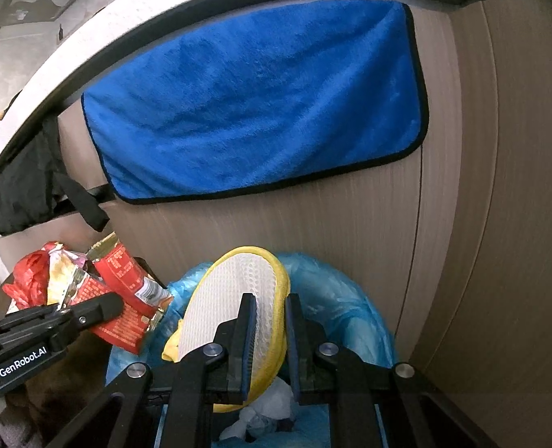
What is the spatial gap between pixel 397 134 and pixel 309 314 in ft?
0.596

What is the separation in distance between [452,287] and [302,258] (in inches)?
7.45

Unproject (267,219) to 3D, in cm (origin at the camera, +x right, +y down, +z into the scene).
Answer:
(-0.9, -0.5, 26.5)

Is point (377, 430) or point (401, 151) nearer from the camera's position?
point (377, 430)

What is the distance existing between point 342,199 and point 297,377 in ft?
0.653

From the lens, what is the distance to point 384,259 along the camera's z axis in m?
0.271

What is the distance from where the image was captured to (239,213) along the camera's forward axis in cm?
26.7

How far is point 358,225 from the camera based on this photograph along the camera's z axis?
0.835ft

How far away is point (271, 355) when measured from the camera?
101 mm

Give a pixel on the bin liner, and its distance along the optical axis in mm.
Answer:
[337,294], 204 mm

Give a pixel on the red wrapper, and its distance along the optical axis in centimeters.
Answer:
[121, 282], 15.4 centimeters

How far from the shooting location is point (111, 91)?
20.2 centimetres

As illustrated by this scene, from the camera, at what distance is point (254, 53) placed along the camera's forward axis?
175mm

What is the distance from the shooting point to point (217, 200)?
0.861 feet

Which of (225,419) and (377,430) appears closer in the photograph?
(377,430)

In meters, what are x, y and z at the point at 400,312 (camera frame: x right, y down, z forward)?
(0.179, 0.124, 0.311)

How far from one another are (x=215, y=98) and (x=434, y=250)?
285 mm

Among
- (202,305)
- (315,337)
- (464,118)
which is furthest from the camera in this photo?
(464,118)

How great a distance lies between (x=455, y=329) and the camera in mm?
219
